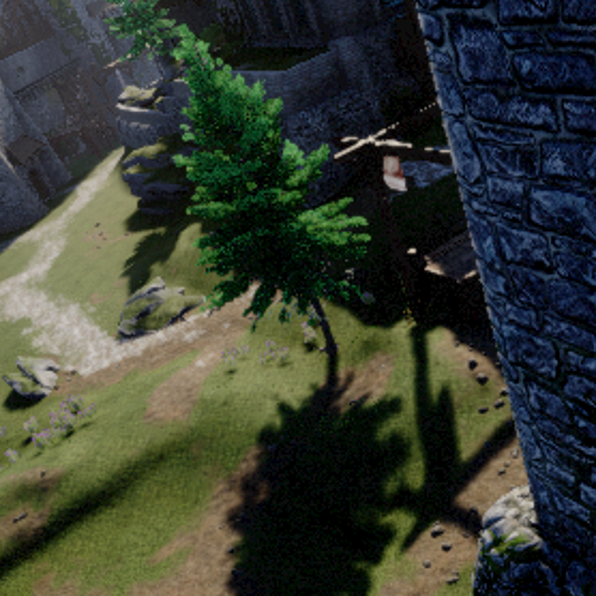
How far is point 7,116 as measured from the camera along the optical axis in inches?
2578

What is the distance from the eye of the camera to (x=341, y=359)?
24952 mm

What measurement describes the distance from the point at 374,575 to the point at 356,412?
6217mm

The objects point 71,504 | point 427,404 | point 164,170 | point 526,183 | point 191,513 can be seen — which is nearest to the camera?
point 526,183

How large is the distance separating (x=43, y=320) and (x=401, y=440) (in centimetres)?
2740

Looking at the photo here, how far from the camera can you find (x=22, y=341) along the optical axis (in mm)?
39317

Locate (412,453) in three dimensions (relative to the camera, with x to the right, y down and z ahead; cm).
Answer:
(336, 454, 1914)

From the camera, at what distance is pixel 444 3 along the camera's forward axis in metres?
5.70

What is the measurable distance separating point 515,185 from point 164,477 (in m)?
19.8

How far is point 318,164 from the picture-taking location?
22137mm

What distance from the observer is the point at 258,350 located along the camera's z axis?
27855 mm

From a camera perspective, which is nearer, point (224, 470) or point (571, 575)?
point (571, 575)

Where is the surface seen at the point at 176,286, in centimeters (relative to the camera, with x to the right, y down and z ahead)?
(-612, -33, 3839)

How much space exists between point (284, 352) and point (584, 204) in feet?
70.6

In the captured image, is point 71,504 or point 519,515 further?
point 71,504

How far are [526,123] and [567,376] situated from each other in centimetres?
258

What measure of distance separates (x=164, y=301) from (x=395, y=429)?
1886 centimetres

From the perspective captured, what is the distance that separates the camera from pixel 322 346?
86.3 ft

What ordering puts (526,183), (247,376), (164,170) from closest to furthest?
(526,183) → (247,376) → (164,170)

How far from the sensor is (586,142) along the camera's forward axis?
5.04 m

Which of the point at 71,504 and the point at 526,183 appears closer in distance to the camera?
the point at 526,183

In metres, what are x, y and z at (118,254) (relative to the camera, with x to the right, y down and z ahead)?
(-10.97, -2.39, 46.93)

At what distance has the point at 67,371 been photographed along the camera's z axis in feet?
112
